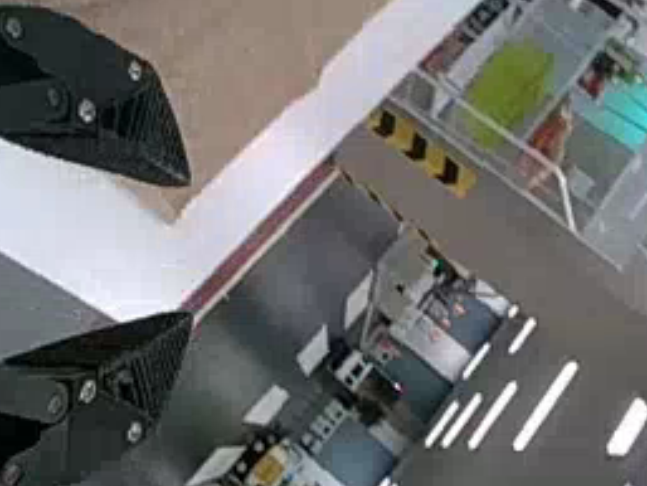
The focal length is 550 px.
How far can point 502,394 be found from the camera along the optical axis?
9087mm

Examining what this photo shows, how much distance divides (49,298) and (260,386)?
4.16 metres

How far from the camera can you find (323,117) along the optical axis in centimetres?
65.6

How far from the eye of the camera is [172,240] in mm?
560

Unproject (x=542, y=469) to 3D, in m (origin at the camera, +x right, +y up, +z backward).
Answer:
(2.082, -2.158, -4.970)

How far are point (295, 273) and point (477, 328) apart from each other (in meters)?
8.79

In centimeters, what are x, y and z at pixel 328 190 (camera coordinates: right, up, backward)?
(4.3, 34.7, -361.3)

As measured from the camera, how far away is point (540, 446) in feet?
17.92

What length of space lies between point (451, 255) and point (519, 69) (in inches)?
57.19

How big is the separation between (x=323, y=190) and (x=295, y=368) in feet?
13.73

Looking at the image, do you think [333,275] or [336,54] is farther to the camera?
[333,275]

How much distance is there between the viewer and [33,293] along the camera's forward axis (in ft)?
6.12

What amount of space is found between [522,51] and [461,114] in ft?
0.98

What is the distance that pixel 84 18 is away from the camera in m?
0.32

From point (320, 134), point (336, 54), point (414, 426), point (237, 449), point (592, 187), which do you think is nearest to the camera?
point (336, 54)

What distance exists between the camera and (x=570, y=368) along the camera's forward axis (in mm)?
6444

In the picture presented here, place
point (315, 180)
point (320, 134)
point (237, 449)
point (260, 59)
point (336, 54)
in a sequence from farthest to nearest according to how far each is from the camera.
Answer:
point (237, 449)
point (315, 180)
point (320, 134)
point (336, 54)
point (260, 59)

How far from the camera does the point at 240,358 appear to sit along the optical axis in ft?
14.87

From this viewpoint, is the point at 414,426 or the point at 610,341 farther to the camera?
the point at 414,426

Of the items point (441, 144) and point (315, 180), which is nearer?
point (441, 144)

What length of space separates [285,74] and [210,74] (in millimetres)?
103

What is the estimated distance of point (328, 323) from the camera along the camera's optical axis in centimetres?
695.3

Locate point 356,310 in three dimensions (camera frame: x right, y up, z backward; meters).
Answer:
(0.502, -1.003, -8.064)
